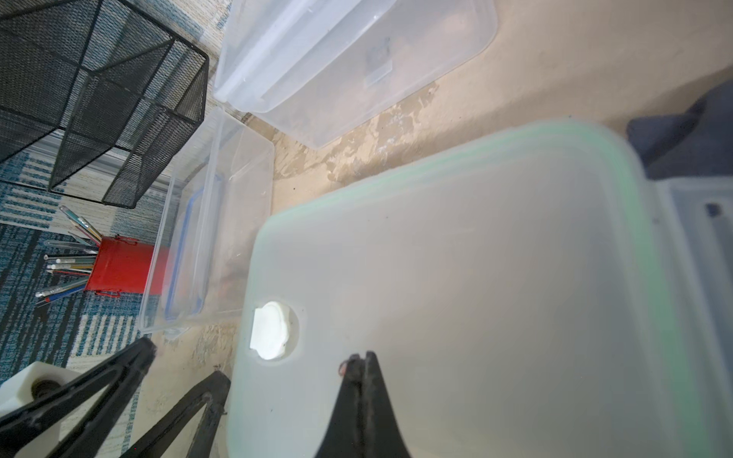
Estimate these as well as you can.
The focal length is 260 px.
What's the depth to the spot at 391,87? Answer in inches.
About 8.9 inches
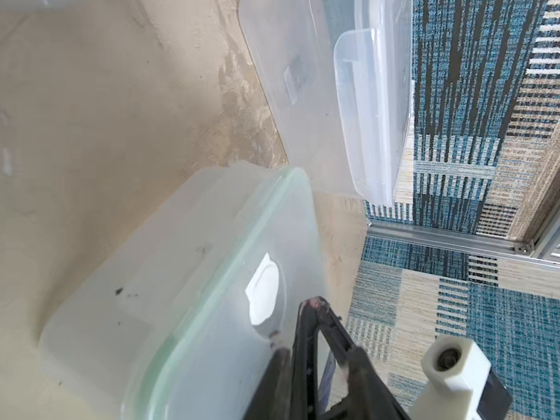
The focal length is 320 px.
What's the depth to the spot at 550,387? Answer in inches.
About 21.4 inches
